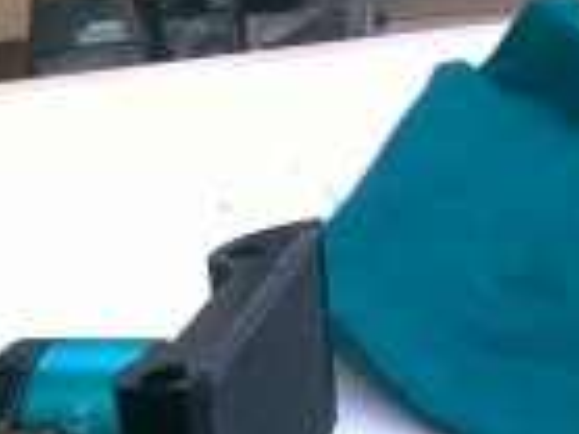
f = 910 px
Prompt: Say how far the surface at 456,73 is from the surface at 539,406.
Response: 6.0 in

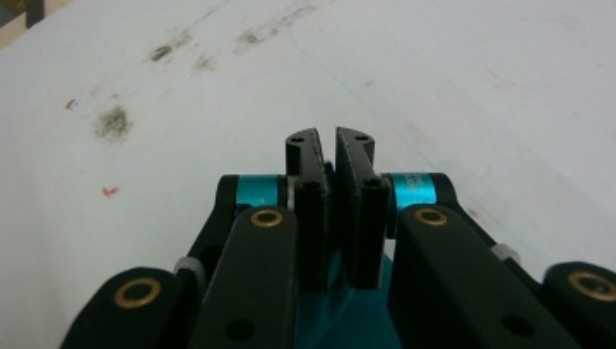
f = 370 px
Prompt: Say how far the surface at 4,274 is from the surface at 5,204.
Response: 2.1 in

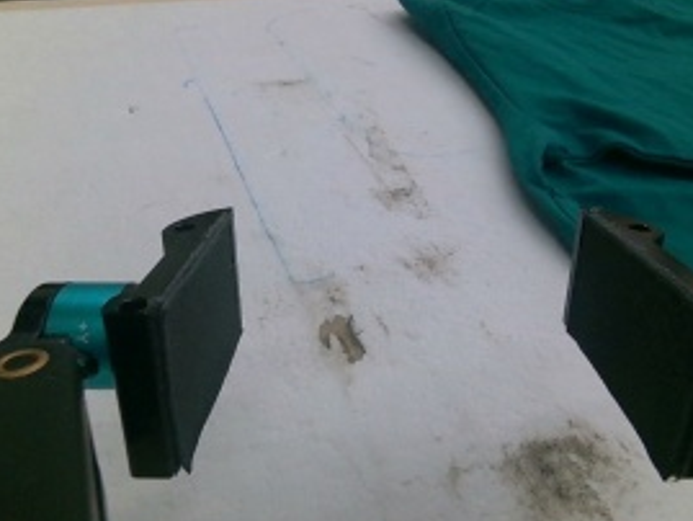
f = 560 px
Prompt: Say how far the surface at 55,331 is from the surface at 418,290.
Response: 4.4 in

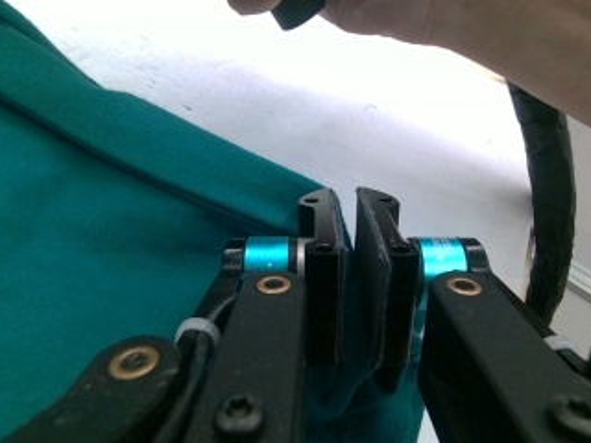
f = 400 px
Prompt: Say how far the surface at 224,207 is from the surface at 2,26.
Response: 5.1 in

